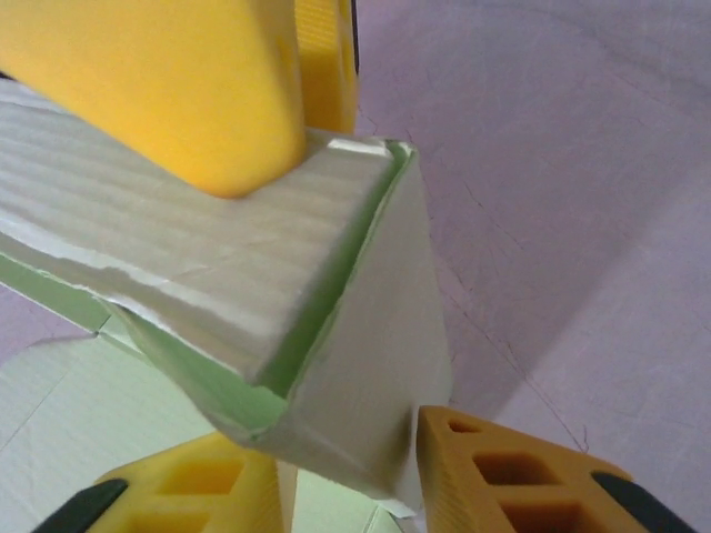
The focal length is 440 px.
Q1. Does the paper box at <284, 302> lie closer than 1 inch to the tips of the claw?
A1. No.

